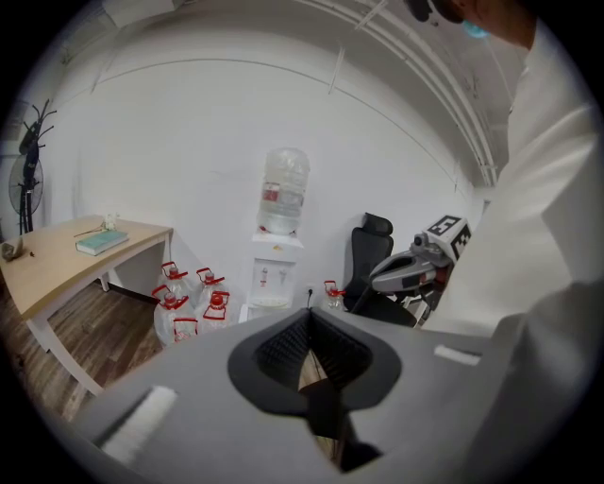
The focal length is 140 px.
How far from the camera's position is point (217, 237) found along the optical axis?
2.981 ft

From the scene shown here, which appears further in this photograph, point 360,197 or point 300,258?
point 360,197

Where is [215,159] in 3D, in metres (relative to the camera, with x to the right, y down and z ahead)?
(-0.604, -0.555, 0.790)

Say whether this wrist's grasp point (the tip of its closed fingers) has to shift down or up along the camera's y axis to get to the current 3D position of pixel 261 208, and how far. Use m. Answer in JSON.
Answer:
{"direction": "up", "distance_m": 0.242}

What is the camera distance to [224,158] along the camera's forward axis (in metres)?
0.81

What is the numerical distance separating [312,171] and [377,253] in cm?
87.9

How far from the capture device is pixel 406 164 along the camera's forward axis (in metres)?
1.21

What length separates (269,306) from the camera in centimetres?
82.8

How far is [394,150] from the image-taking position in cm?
114.1

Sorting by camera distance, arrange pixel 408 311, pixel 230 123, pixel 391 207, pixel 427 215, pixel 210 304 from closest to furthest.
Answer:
pixel 210 304, pixel 230 123, pixel 408 311, pixel 391 207, pixel 427 215

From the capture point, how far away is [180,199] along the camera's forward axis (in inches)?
30.85

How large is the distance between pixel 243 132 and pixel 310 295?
4.601 ft

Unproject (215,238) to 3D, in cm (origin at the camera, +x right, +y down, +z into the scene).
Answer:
(-63.0, -2.0, 90.6)

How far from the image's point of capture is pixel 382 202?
121.6 cm

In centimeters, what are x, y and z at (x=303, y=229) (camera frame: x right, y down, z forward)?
(-1.4, -9.4, 108.3)

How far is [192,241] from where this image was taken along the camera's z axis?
0.86 metres

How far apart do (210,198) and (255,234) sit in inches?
17.25

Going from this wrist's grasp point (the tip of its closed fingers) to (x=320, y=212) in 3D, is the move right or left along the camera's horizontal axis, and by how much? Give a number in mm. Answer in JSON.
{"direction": "right", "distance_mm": 110}

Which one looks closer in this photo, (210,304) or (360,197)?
(210,304)

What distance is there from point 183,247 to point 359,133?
167.5 centimetres

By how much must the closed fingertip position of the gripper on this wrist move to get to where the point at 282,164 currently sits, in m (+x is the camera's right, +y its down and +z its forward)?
(-0.127, -0.460, 0.579)

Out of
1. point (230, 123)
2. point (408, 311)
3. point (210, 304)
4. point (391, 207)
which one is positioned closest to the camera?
point (210, 304)

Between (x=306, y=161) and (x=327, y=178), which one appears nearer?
(x=306, y=161)

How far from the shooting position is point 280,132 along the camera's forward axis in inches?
34.16

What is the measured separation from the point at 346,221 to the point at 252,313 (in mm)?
992

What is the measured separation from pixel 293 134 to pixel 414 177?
1.35 meters

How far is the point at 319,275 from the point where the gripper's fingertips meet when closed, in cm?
114.6
